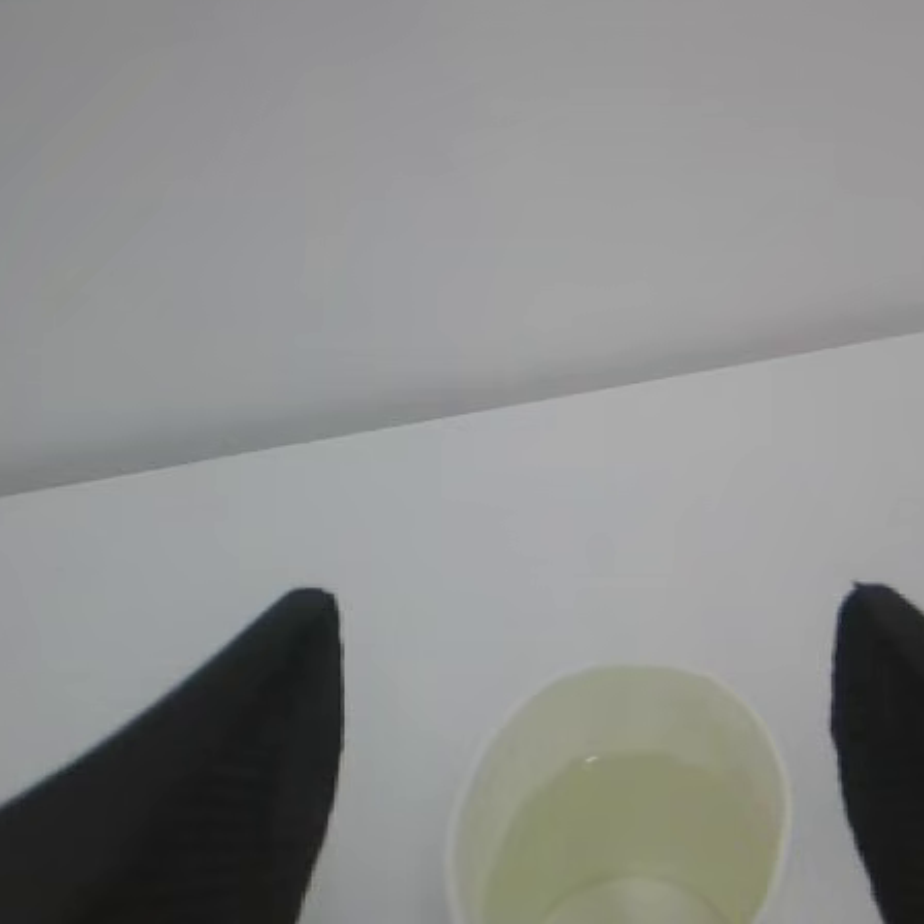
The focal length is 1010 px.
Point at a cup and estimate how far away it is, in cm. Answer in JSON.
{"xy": [625, 801], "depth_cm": 24.2}
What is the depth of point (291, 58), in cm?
40.4
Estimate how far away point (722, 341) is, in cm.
52.5
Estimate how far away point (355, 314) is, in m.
0.474
